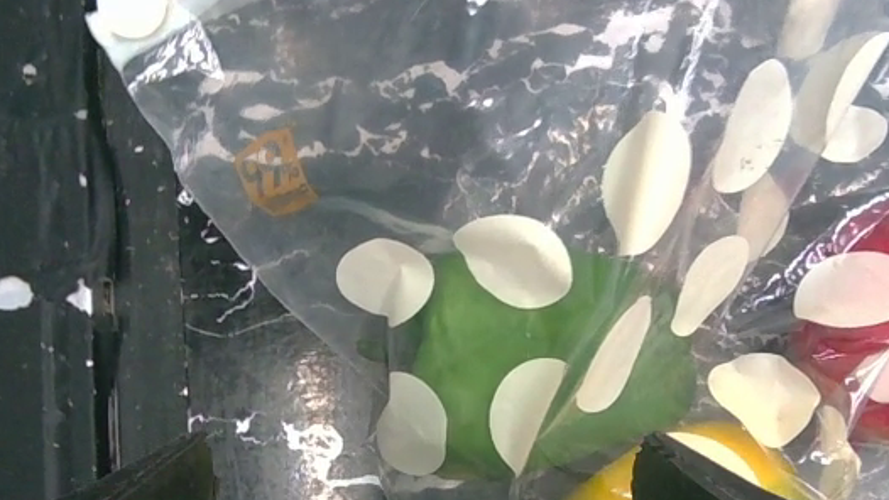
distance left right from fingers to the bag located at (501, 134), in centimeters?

Roughly 1.8 cm to the right.

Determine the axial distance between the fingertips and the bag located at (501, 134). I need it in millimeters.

Approximately 60 mm.

